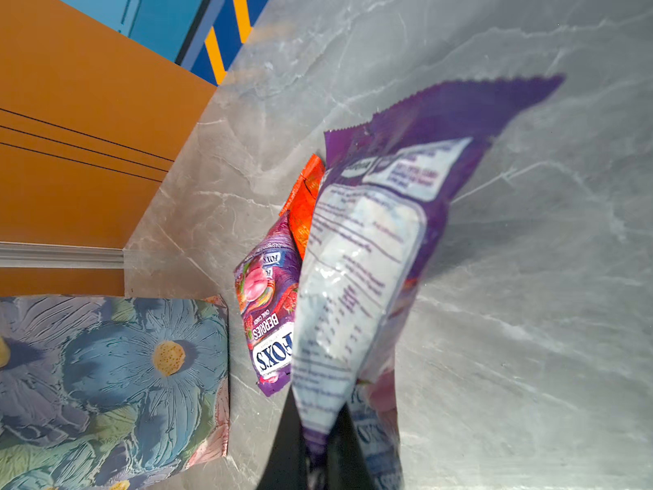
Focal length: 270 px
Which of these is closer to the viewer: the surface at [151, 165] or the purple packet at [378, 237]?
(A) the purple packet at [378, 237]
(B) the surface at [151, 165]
A
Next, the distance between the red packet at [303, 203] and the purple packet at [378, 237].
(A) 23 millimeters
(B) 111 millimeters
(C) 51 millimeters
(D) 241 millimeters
D
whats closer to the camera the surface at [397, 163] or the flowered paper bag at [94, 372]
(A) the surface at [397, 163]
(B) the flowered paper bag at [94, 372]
A
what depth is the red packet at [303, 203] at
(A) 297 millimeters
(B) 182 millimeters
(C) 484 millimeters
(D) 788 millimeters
A
